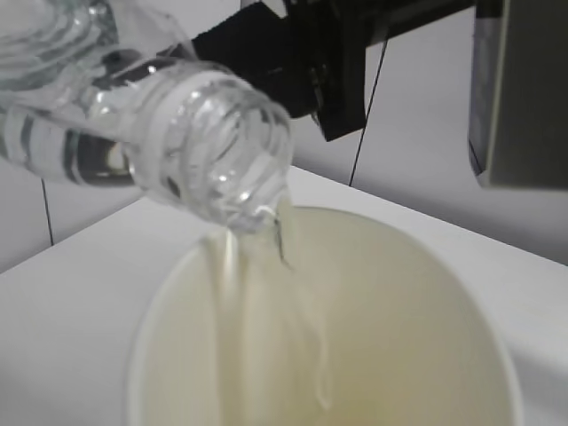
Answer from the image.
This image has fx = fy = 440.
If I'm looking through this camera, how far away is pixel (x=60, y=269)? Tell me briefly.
The camera is separated from pixel (x=60, y=269) by 48.1 cm.
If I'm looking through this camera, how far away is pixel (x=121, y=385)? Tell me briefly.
The camera is separated from pixel (x=121, y=385) by 37.2 cm.
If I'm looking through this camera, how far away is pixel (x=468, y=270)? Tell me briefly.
The camera is separated from pixel (x=468, y=270) by 58.7 cm.
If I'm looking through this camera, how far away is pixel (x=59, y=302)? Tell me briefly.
The camera is separated from pixel (x=59, y=302) by 44.1 cm.
